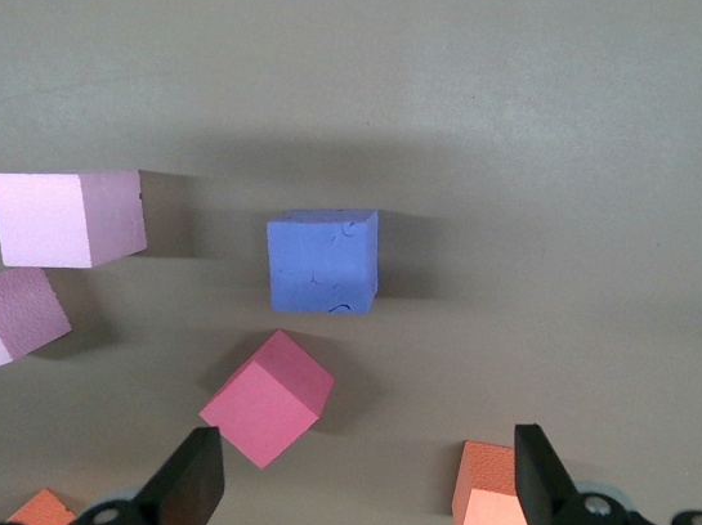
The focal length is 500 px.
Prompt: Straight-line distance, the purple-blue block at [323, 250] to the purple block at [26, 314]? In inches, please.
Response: 9.2 in

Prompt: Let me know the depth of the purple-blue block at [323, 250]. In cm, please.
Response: 30.8 cm

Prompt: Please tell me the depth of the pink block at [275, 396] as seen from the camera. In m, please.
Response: 0.332 m

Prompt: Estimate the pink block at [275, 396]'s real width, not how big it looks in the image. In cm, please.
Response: 7.9 cm

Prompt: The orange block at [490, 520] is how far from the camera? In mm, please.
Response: 344 mm

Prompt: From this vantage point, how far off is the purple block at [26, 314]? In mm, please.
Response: 357 mm

